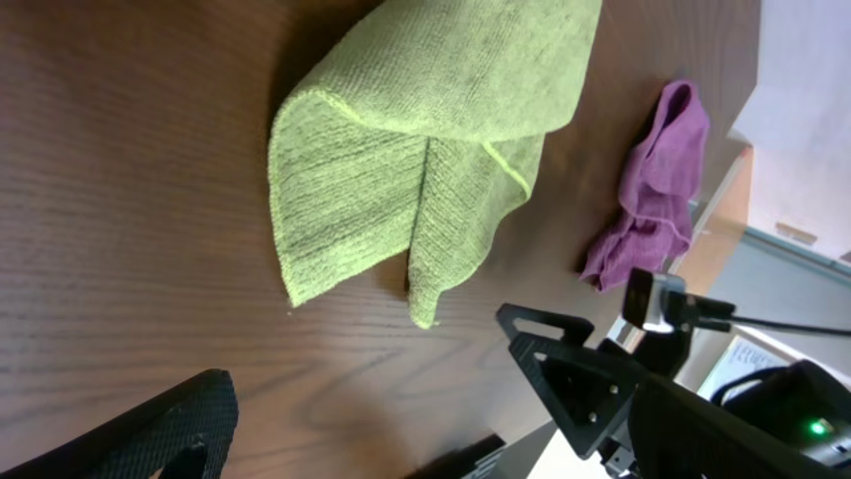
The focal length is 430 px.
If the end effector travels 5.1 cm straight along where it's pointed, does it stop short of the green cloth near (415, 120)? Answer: Yep.
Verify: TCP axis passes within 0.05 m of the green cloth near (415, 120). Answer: Yep.
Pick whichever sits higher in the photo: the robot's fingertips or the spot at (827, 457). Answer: The robot's fingertips.
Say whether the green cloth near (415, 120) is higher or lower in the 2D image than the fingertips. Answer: Higher.
